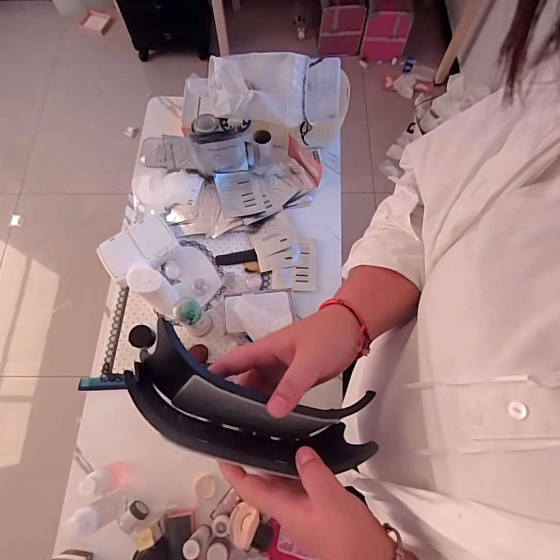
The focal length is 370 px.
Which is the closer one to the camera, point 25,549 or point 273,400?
point 273,400

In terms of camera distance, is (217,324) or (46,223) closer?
(217,324)

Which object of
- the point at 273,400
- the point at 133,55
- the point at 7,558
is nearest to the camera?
the point at 273,400

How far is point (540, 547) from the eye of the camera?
0.187m

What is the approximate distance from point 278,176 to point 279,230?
4.94 inches

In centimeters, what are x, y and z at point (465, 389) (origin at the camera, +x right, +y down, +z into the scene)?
(12.4, 7.4, 24.9)

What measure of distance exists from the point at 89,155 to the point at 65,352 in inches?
36.54

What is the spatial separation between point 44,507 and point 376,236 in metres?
1.563

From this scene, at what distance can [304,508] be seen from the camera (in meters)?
0.297

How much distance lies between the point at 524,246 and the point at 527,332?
0.056 m

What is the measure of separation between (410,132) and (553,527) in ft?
5.356

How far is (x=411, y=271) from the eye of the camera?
1.245ft

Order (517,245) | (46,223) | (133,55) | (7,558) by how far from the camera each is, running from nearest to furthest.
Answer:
(517,245) → (7,558) → (46,223) → (133,55)

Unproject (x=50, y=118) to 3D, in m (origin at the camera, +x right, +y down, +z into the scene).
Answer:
(-1.046, -0.738, 1.689)

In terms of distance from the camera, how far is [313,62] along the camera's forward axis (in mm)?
712

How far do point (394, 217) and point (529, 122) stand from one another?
0.583ft

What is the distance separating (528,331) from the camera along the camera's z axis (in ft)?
0.735

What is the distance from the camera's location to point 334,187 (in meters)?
0.792

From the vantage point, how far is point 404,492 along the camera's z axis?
0.920 ft

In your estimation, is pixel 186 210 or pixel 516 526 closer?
pixel 516 526

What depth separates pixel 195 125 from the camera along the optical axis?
72.5 cm

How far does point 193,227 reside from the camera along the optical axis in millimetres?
740

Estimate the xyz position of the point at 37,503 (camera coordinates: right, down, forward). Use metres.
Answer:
(-0.863, 0.798, 1.321)
